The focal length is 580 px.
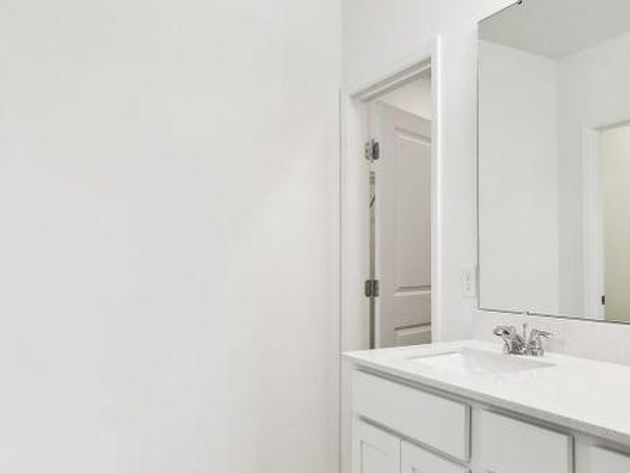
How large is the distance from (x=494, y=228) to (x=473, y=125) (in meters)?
0.42

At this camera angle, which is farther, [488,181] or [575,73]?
[488,181]

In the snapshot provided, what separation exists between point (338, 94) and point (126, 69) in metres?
1.02

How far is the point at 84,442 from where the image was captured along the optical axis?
2.58m

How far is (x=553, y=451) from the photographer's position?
1.09m

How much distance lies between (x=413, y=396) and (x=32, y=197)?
1786 mm

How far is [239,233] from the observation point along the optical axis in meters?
2.89

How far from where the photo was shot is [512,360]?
1.75m

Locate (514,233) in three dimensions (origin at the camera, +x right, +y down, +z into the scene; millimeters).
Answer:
(717, -10, 1992)

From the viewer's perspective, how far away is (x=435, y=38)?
92.6 inches

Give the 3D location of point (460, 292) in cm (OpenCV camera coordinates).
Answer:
(58, 22, 223)

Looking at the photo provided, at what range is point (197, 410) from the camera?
2766 millimetres

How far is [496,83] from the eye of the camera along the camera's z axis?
2.04 meters

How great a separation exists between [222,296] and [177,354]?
0.32 m

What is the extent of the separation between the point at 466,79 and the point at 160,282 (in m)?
1.58

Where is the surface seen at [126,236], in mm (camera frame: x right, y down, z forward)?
(-775, 5, 2683)

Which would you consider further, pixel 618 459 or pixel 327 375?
pixel 327 375

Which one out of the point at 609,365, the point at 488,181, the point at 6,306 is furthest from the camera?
the point at 6,306

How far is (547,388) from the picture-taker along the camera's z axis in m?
1.29

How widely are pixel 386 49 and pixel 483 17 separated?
69 cm

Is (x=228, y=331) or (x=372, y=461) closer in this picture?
(x=372, y=461)

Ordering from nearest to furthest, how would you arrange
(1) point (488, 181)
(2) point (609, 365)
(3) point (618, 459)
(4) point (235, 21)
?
(3) point (618, 459), (2) point (609, 365), (1) point (488, 181), (4) point (235, 21)

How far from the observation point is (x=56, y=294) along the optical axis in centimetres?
257
